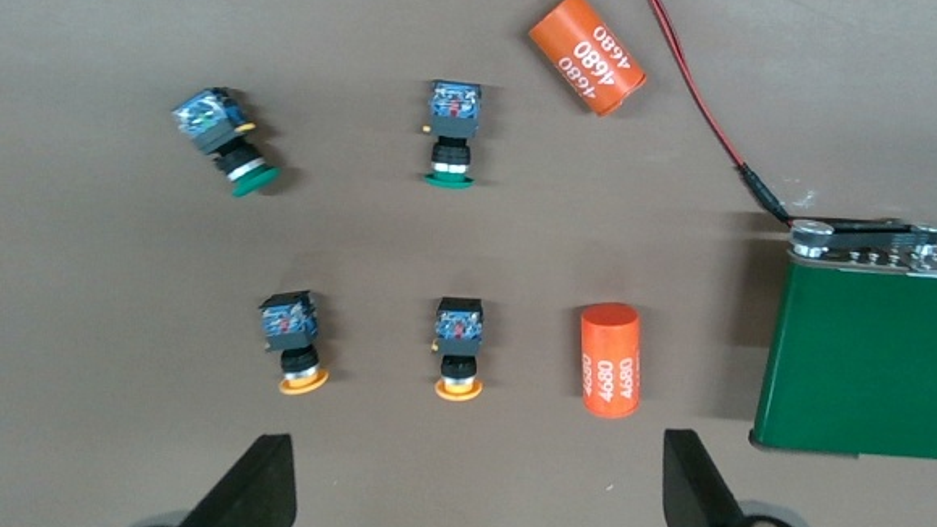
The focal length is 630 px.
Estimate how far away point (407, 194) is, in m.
0.498
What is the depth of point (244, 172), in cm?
46.3
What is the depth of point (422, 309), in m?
0.525
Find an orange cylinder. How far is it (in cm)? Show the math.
Location: (572, 36)
Edge pixels: (552, 11), (623, 97)
Size in pixels = √((623 - 552)² + (97 - 11)²) = 112 px
Actual size ≈ 7.6 cm
Distance from the camera = focal length · actual size / size in pixels = 630 · 7.6 / 112 = 42.8 cm
